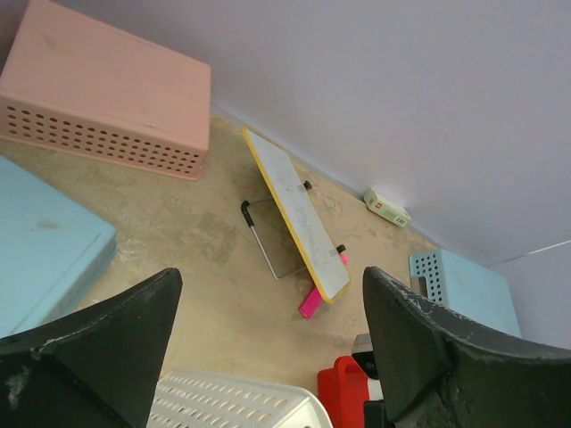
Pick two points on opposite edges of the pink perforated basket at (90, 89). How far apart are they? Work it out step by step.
Physical size ~ 20.9 cm
Opposite edges: (94, 158), (122, 31)
Size in the image = sqrt((122 - 94)**2 + (158 - 31)**2) = 130 px
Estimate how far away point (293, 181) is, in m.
0.64
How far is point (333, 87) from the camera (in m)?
0.65
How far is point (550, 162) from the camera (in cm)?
70.0
